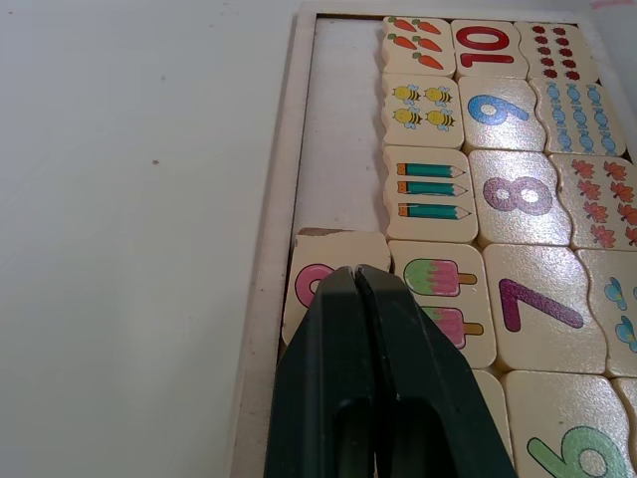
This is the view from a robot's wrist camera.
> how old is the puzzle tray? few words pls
Can't tell from the photo.
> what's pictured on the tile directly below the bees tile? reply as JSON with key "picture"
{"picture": "three pencils"}
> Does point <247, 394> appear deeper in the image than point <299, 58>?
No
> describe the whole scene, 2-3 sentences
A shallow puzzle tray sits on a white surface, partly filled with cream tiles showing colorful numbers and pictures. Part of the tray's left column is still empty. The dark gripper reaches in from the bottom, over the tiles.
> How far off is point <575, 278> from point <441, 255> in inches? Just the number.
1.5
